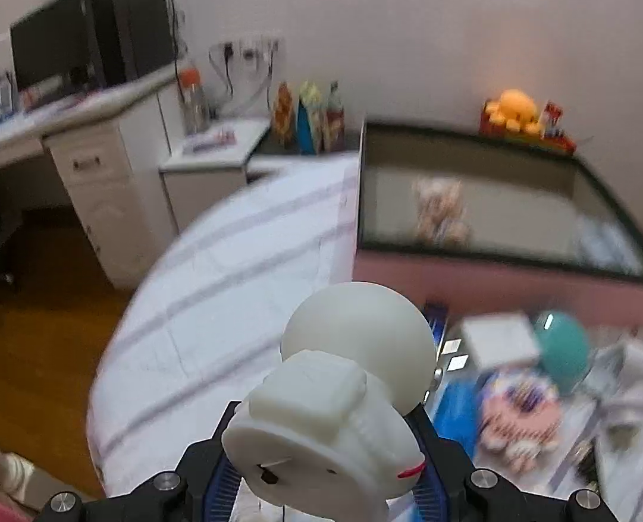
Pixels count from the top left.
The striped bedsheet near [234, 304] lies at roughly 258mm from the camera.
Looking at pixel [498, 361] and pixel [49, 428], the one further back is pixel [49, 428].
The camera depth at the desk near [50, 125] is 837mm.
From the desk near [50, 125] to pixel [49, 428] it is 950mm.
Along the camera's viewing axis, the white plastic figurine near [329, 423] is 66mm out.
